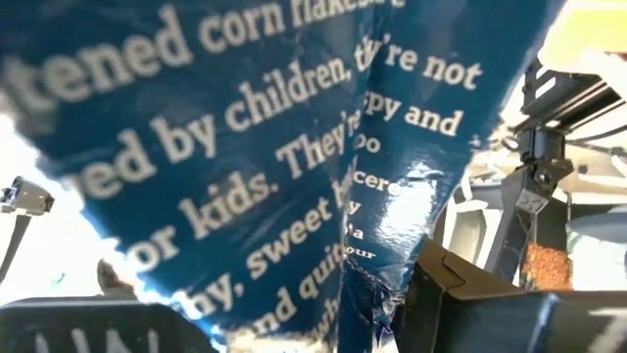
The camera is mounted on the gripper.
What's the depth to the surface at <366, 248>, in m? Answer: 0.078m
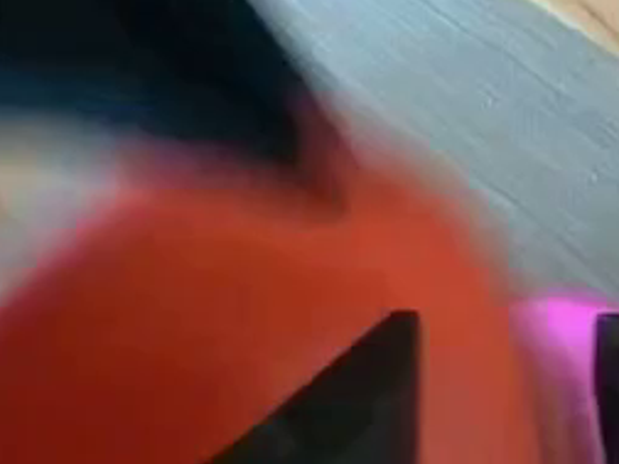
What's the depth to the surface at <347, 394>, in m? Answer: 0.080m
